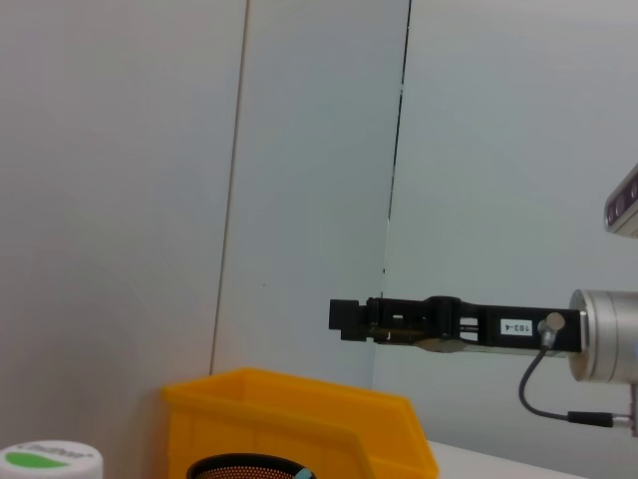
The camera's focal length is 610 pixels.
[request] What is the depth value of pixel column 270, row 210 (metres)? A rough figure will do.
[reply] 0.67 metres
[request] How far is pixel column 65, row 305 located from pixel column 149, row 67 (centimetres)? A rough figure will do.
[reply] 20 centimetres
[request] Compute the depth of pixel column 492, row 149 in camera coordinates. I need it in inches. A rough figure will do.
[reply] 35 inches
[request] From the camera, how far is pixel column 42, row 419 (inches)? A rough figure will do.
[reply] 17 inches
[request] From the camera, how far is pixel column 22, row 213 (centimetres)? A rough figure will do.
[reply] 42 centimetres
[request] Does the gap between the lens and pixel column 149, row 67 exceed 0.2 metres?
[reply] yes
